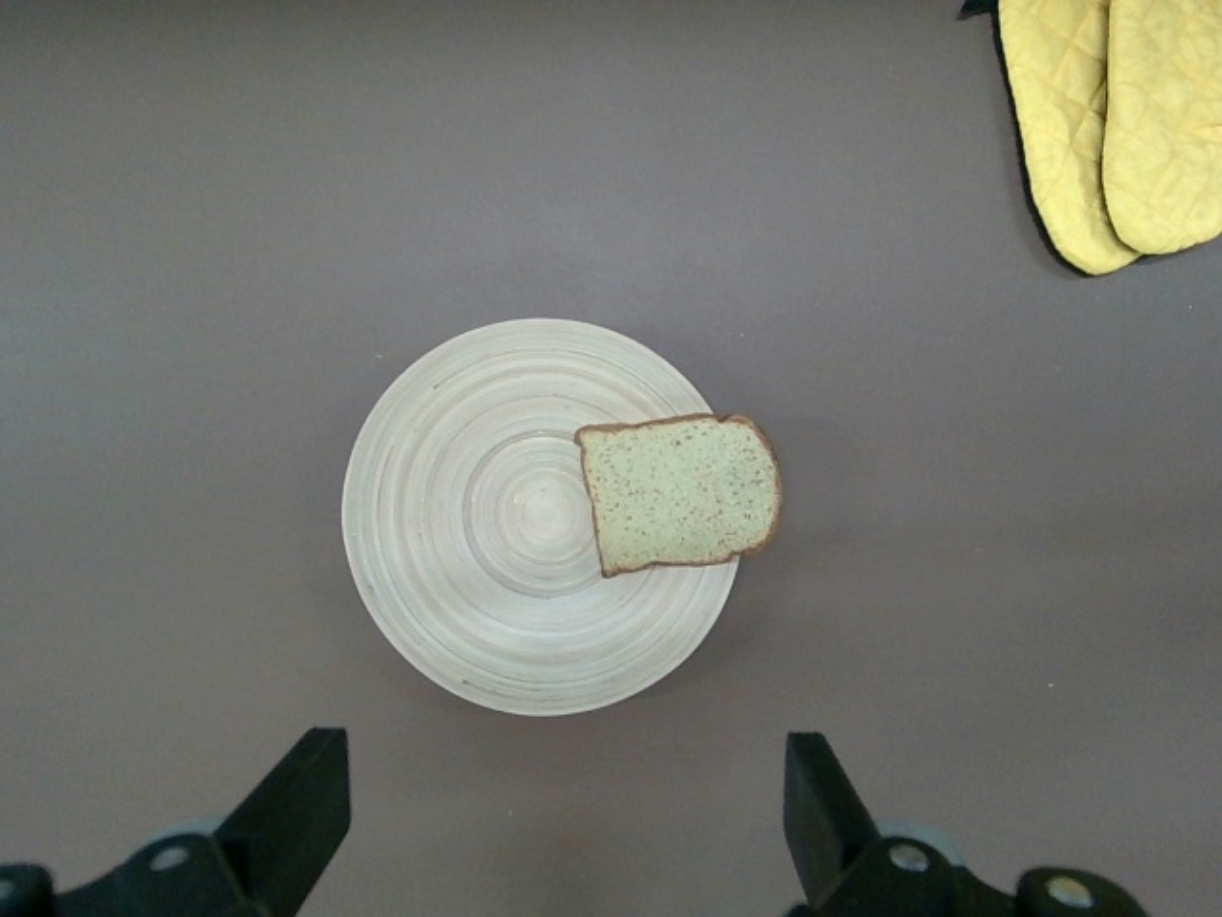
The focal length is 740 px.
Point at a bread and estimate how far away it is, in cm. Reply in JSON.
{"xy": [684, 488], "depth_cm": 53.3}
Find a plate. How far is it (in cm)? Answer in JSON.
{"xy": [468, 520], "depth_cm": 57.7}
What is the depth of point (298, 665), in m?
0.599
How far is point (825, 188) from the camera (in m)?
0.559
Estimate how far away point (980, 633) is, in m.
0.598
